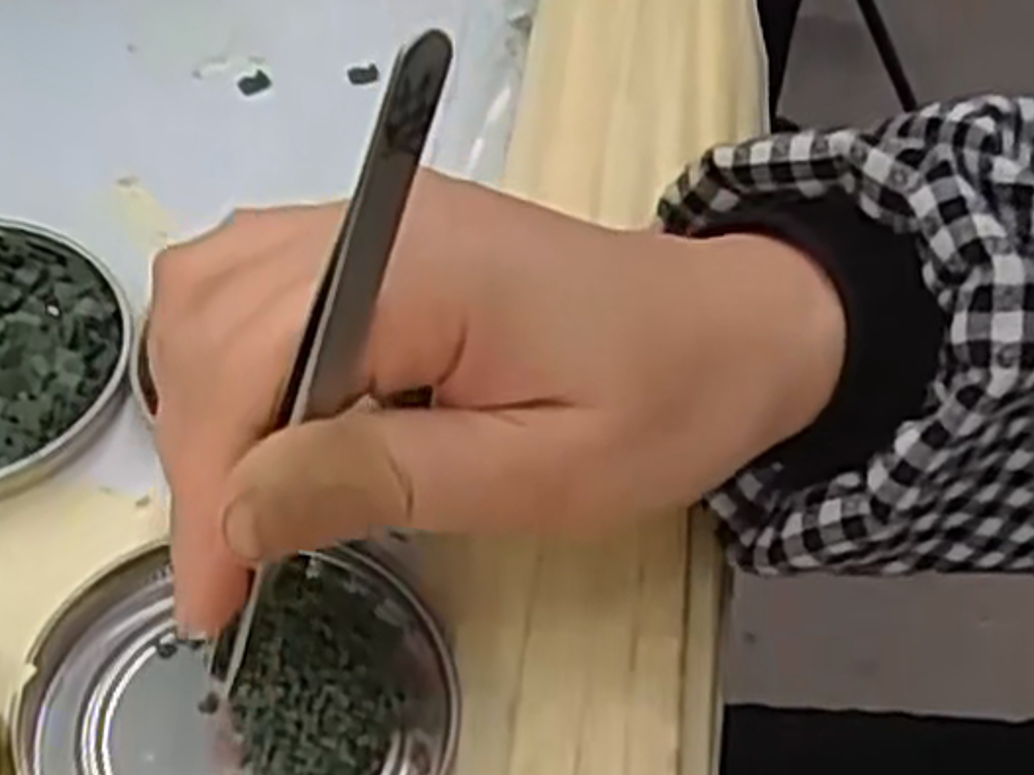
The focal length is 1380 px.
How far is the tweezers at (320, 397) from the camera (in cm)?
22.6
